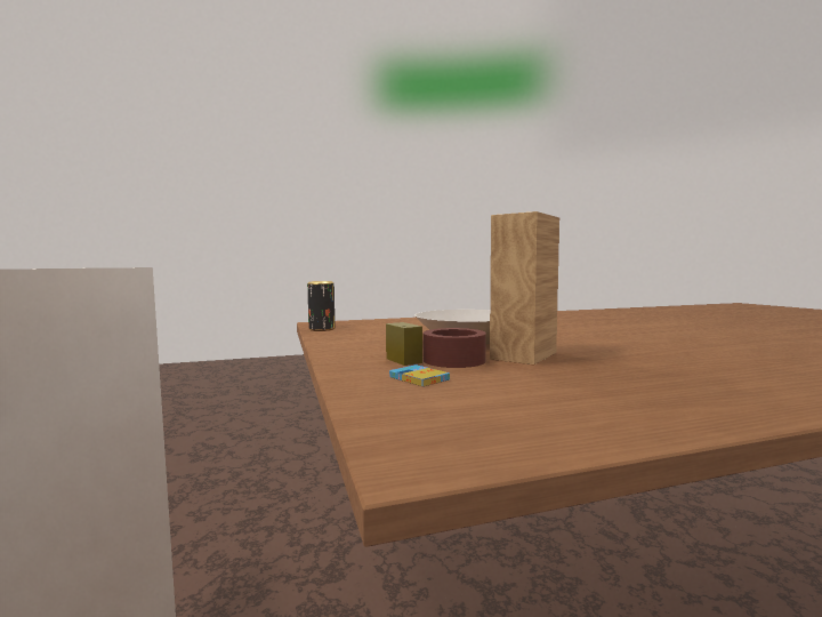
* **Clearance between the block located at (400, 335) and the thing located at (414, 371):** 4 centimetres
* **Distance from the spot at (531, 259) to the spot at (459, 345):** 18 centimetres
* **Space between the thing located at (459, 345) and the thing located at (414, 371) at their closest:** 5 centimetres
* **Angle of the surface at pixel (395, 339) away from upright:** 0°
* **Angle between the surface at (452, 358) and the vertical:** 0°
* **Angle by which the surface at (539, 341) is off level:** 90°
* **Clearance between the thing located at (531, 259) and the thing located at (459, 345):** 1 centimetre
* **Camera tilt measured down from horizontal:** 6°
